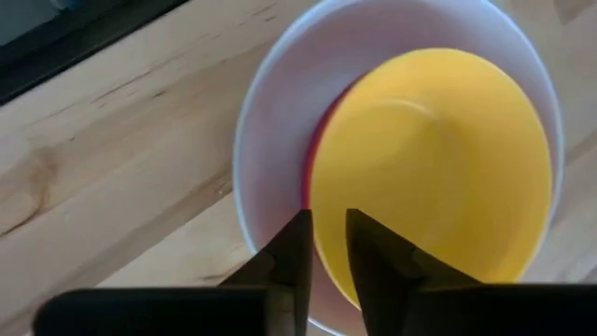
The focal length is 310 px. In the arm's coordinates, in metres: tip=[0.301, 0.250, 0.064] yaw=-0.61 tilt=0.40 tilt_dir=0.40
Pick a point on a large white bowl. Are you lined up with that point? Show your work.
Large white bowl: at (459, 28)
Going straight down, the gripper lands at: (294, 198)
Error right in the picture ~ 0.074 m
Error up in the picture ~ 0.087 m
Picture right, in the arm's axes = (cos(yaw), sin(yaw)) = (cos(-0.61), sin(-0.61)) = (0.820, -0.573)
Picture up, in the arm's axes = (-sin(yaw), cos(yaw)) = (0.573, 0.820)
Move = error right * picture right + error up * picture up = 0.074 * (0.820, -0.573) + 0.087 * (0.573, 0.820) = (0.111, 0.029) m
Target = tip + move = (0.301, 0.250) + (0.111, 0.029) = (0.412, 0.279) m
Length of the move = sqrt(0.111**2 + 0.029**2) = 0.115 m
Lined up (within 0.02 m)? 0.115 >= 0.02, so no
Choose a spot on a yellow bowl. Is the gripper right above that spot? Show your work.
Yellow bowl: at (432, 158)
Going straight down, the gripper lands at: (294, 198)
Error right in the picture ~ 0.070 m
Error up in the picture ~ 0.023 m
Picture right, in the arm's axes = (cos(yaw), sin(yaw)) = (cos(-0.61), sin(-0.61)) = (0.820, -0.573)
Picture up, in the arm's axes = (-sin(yaw), cos(yaw)) = (0.573, 0.820)
Move = error right * picture right + error up * picture up = 0.070 * (0.820, -0.573) + 0.023 * (0.573, 0.820) = (0.071, -0.021) m
Target = tip + move = (0.301, 0.250) + (0.071, -0.021) = (0.372, 0.229) m
Length of the move = sqrt(0.071**2 + (-0.021)**2) = 0.074 m
Lined up (within 0.02 m)? 0.074 >= 0.02, so no
